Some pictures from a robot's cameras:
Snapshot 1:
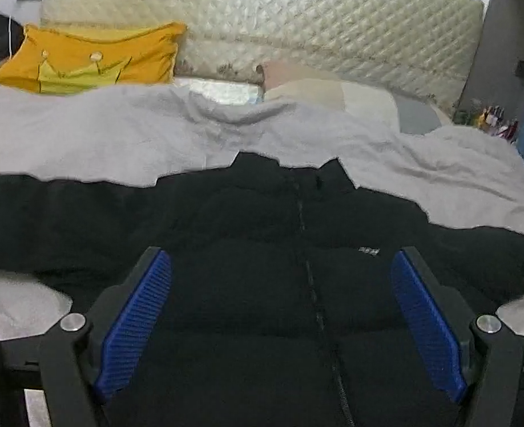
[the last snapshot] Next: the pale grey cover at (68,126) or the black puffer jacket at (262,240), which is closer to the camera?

The black puffer jacket

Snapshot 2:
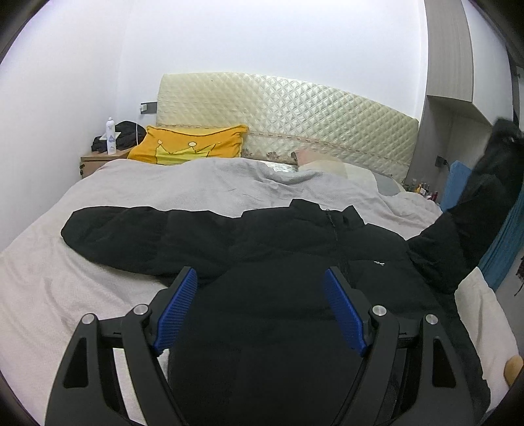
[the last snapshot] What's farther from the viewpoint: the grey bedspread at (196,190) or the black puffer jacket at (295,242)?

The grey bedspread

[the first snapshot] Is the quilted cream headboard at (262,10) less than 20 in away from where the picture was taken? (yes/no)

No

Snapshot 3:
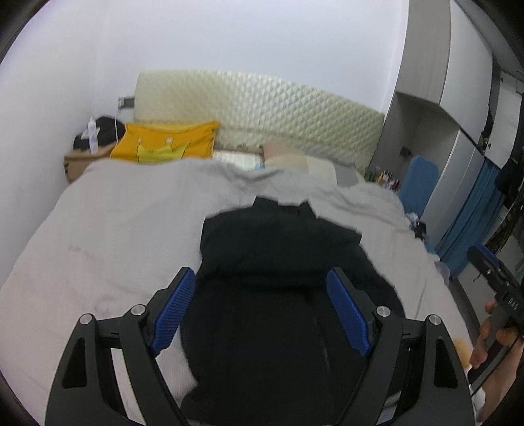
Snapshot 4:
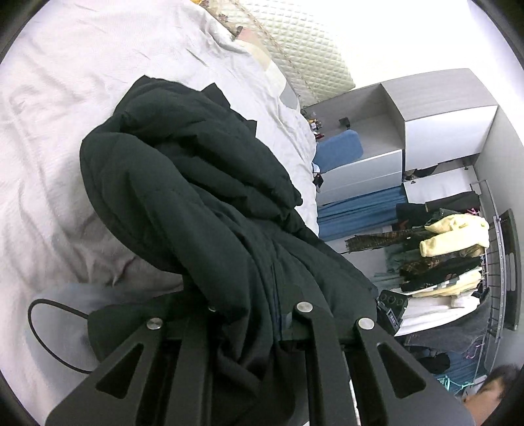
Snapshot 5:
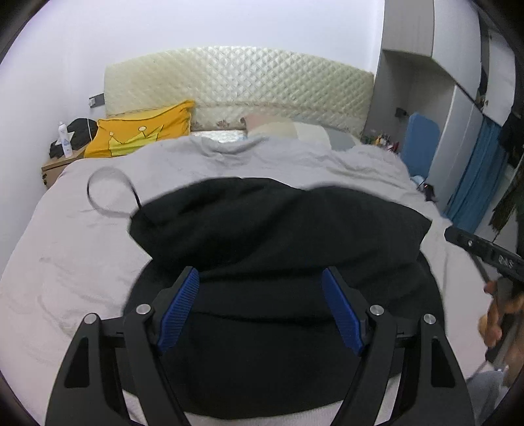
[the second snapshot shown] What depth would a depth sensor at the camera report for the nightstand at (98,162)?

About 35 in

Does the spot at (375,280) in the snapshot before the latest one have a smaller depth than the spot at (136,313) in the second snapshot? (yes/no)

No

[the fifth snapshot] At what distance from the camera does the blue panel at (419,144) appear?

About 35 in

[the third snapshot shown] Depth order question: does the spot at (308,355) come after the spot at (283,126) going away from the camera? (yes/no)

No

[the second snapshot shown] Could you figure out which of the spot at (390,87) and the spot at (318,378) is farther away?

The spot at (390,87)

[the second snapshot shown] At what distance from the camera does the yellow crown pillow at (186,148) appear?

About 38 in

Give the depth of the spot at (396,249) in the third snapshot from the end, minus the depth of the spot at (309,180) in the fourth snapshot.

-15 in

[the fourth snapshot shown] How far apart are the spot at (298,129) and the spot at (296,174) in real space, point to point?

About 12 in

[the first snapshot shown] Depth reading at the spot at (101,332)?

About 3 in

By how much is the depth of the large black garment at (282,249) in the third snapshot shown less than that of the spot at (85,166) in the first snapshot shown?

5 in

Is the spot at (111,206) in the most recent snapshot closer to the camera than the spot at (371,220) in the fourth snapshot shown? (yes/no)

Yes

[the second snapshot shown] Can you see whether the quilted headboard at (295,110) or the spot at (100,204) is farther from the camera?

The quilted headboard at (295,110)

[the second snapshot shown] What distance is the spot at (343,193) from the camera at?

About 29 in

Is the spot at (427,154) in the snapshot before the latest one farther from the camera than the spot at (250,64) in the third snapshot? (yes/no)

Yes

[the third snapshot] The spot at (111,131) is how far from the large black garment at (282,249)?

About 54 in

